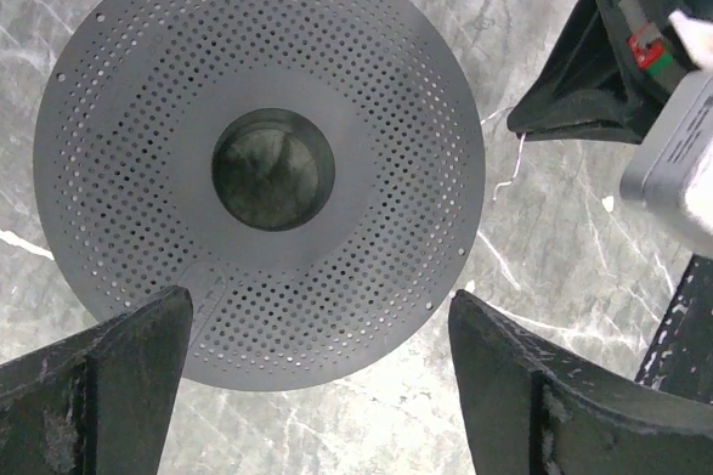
The black round two-flanged plastic spool at (253, 49): nearer than 7.8 centimetres to the end effector's fingertips?
Answer: no
